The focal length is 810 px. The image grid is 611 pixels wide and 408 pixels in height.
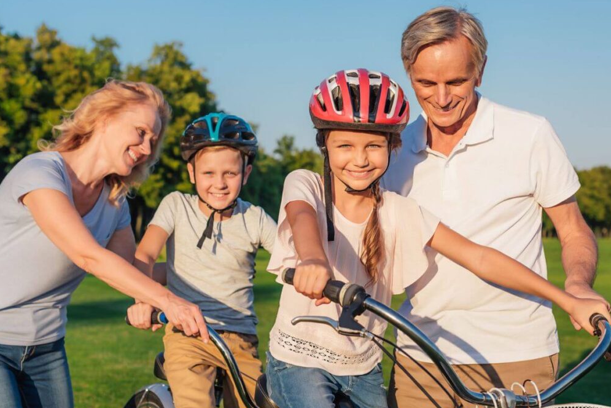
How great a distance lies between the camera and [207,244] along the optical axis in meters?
5.08

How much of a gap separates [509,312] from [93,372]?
8.37 m

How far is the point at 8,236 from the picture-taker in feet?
13.1

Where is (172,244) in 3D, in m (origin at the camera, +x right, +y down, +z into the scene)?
(-0.85, 0.26, 5.18)

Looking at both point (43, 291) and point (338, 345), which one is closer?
point (338, 345)

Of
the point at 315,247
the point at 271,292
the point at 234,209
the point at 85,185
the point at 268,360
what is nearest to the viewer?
the point at 315,247

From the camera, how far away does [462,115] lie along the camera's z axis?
3846 mm

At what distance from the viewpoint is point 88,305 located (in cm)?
1994

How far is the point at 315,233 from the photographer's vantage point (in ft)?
10.5

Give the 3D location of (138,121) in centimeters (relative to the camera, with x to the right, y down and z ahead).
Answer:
(-91, -45, 439)

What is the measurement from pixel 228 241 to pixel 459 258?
1971mm

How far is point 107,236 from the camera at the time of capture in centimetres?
447

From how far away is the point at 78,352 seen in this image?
41.8ft

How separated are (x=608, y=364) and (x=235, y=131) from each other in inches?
334

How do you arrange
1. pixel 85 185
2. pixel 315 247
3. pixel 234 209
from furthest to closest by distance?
pixel 234 209, pixel 85 185, pixel 315 247

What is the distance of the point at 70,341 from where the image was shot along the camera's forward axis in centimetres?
1383

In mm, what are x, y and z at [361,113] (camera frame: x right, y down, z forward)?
(240, -382, 3434)

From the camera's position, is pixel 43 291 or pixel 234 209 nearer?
pixel 43 291

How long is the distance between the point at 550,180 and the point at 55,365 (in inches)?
106

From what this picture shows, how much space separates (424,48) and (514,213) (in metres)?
0.88

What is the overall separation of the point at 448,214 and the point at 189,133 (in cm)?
205

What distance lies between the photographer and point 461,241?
356 centimetres

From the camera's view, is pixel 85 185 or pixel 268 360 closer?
pixel 268 360
